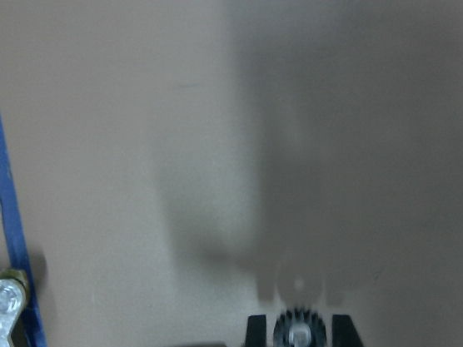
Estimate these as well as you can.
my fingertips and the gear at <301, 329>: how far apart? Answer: 11 mm
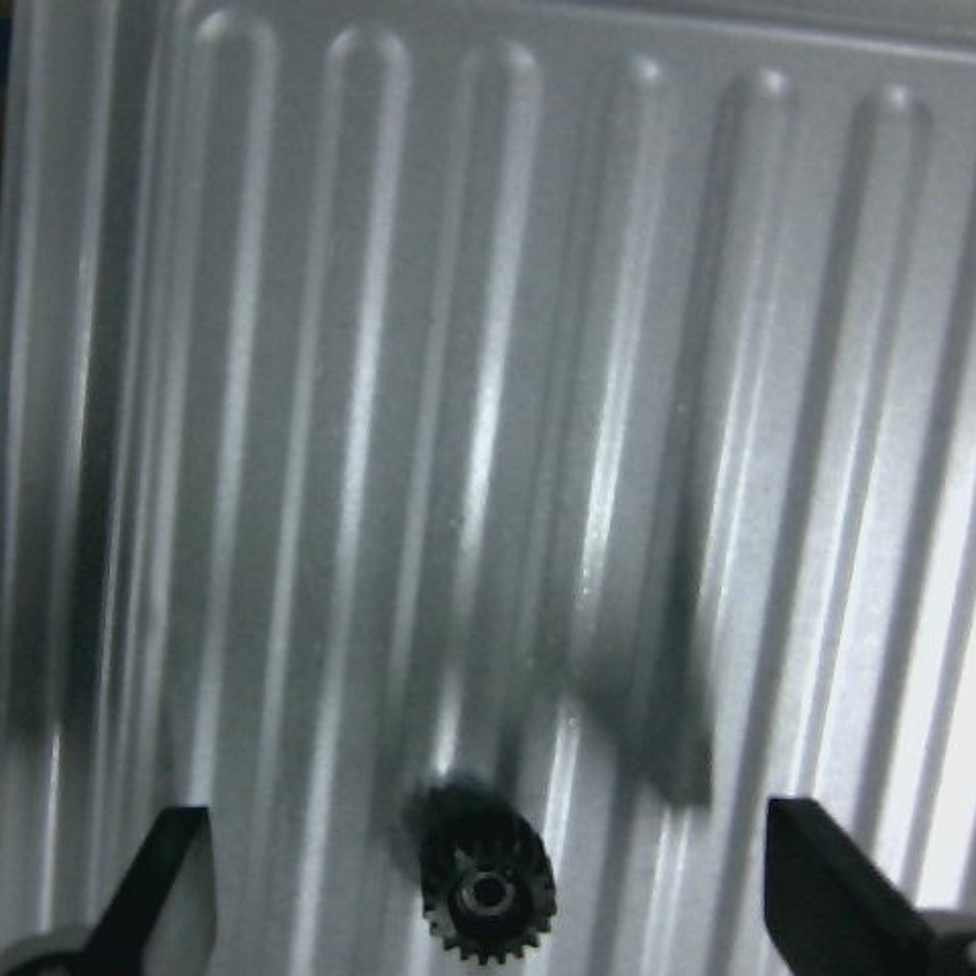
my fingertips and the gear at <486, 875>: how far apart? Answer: 8 mm
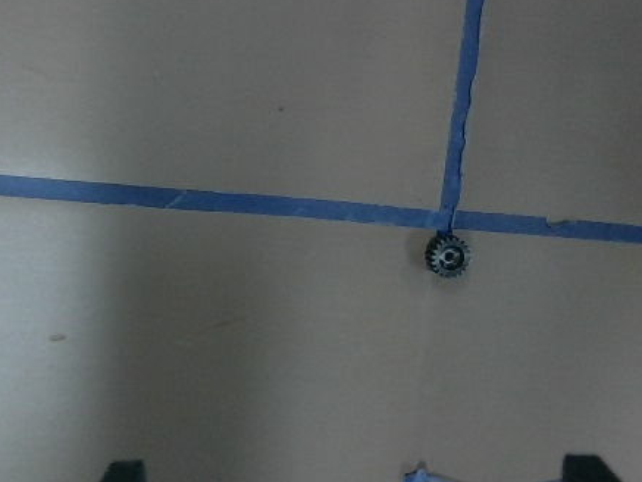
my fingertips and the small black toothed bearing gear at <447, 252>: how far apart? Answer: 208 mm
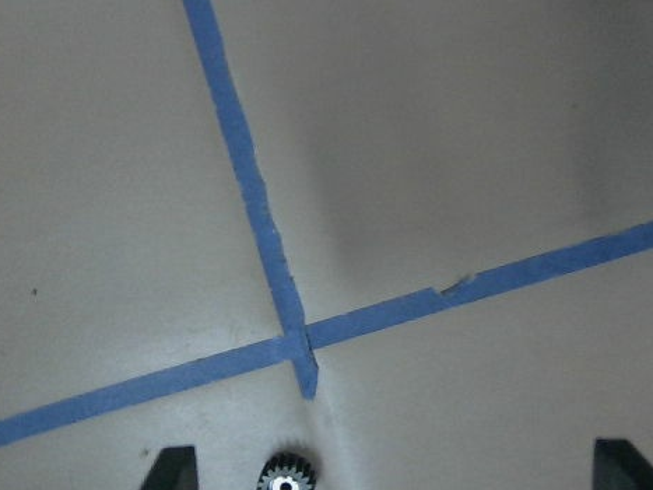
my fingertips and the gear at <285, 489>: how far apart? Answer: 107 mm
